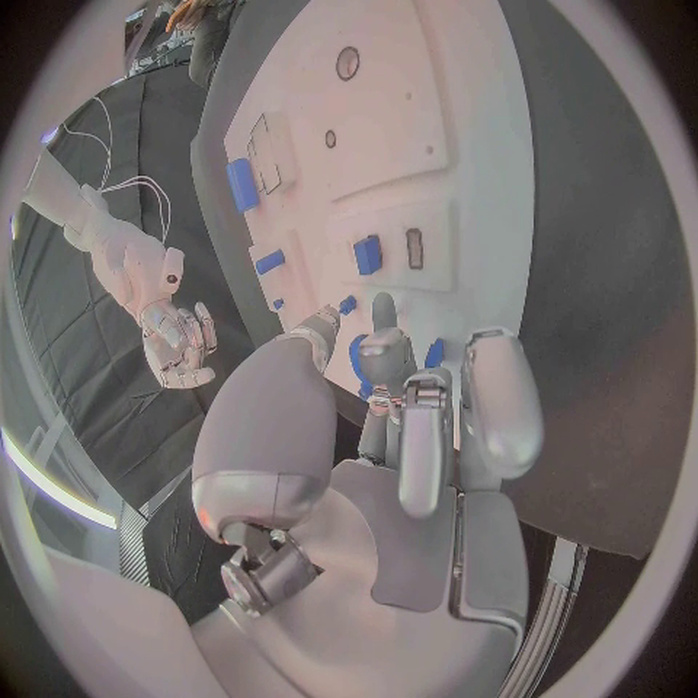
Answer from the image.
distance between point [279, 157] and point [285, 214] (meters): 0.064
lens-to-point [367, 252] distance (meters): 0.141
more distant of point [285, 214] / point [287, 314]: point [287, 314]
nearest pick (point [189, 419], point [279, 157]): point [279, 157]
